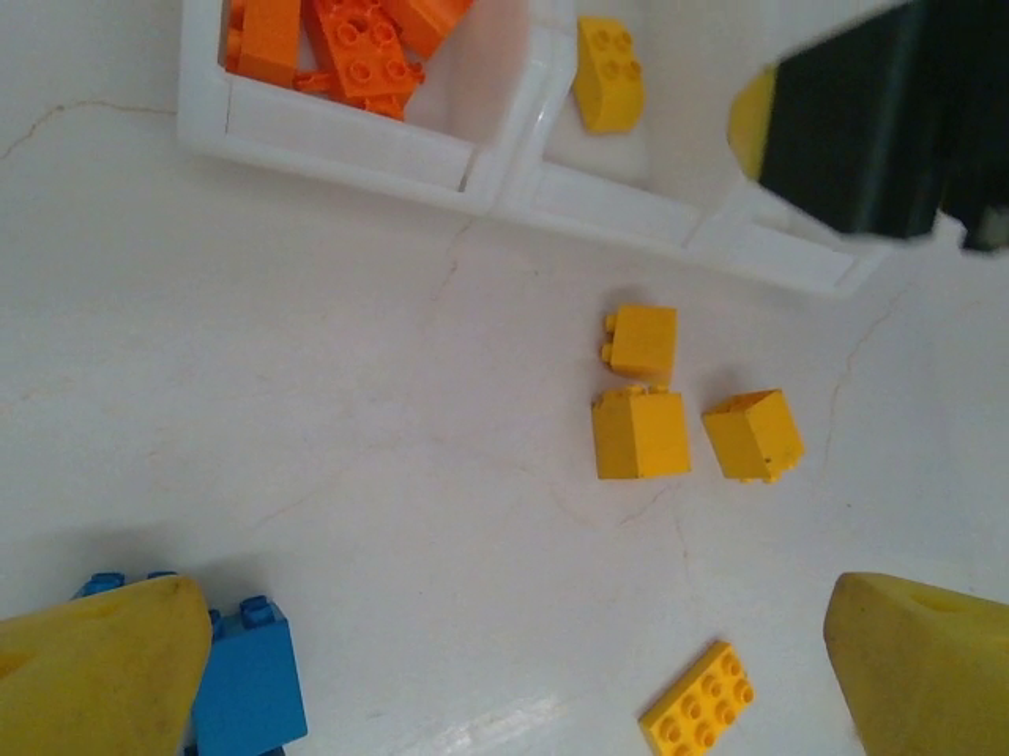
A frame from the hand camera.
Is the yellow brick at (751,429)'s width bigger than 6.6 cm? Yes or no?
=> no
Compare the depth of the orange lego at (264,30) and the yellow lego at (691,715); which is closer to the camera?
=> the orange lego
